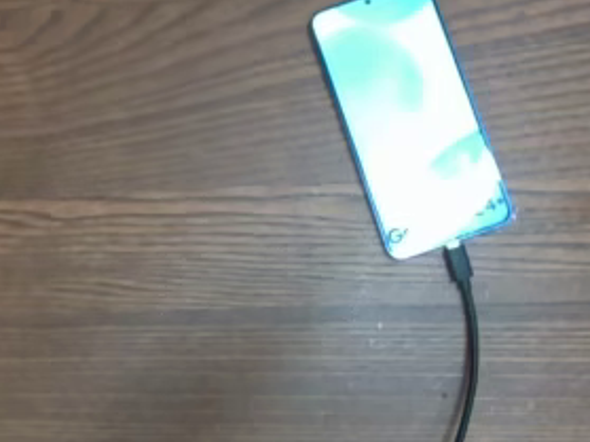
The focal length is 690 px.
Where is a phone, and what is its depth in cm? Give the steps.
Position in the image: (438, 201)
Edge pixels: (349, 139), (471, 97)
Apparent size = √((471 - 349)² + (139 - 97)²) = 129 px
True size ≈ 7.5 cm
Depth = focal length × true size / apparent size = 690 × 7.5 / 129 = 40.1 cm
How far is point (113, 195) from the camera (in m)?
0.42
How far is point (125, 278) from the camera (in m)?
0.42
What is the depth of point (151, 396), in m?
0.41
